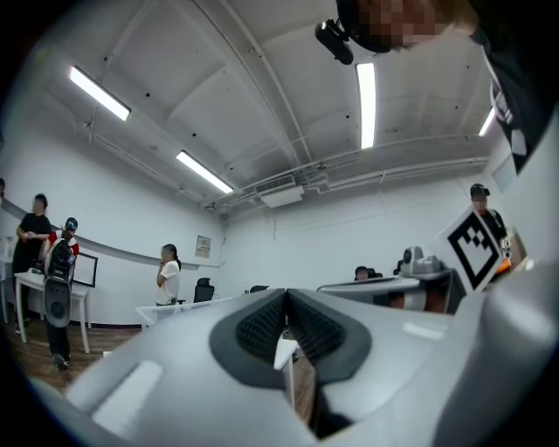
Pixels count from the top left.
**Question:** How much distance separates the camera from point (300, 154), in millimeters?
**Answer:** Roughly 2563 millimeters.

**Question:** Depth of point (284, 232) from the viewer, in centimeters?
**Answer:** Roughly 313.2 centimeters from the viewpoint.

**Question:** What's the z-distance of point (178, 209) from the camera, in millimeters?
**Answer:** It's 2640 millimeters away.

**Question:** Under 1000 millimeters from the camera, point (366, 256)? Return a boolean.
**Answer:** false

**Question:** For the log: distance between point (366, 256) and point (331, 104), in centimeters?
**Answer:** I get 280.8 centimeters.

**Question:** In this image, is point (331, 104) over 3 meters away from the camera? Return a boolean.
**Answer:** false

